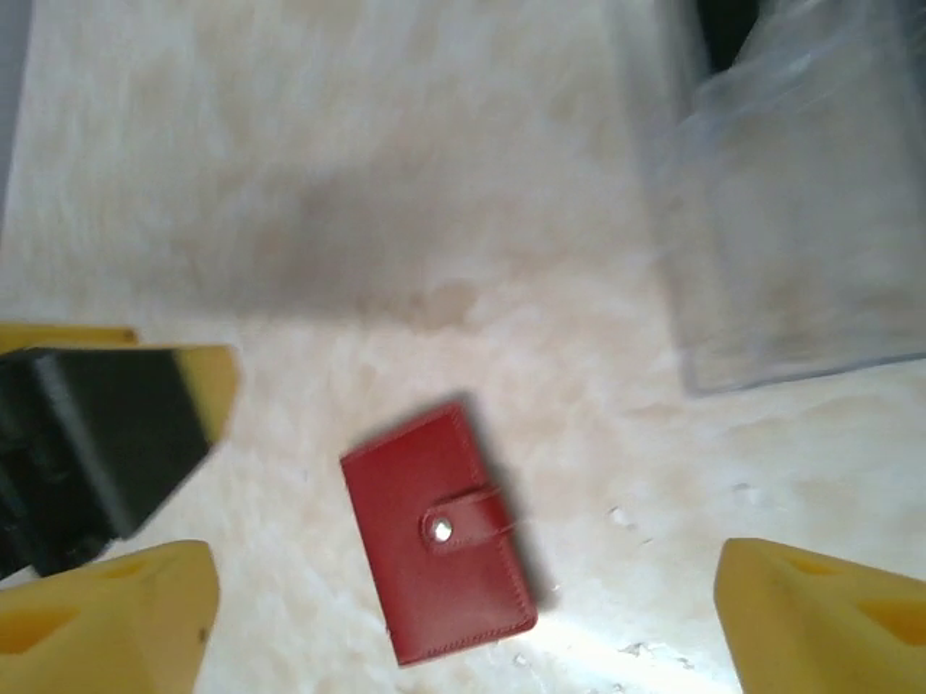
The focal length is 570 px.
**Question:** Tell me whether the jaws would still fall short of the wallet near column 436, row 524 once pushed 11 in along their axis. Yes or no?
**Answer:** No.

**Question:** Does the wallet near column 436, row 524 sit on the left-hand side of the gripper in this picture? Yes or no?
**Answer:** Yes.

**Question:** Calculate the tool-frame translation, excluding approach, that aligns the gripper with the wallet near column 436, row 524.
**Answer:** Left 0.5 in, then down 4.3 in.

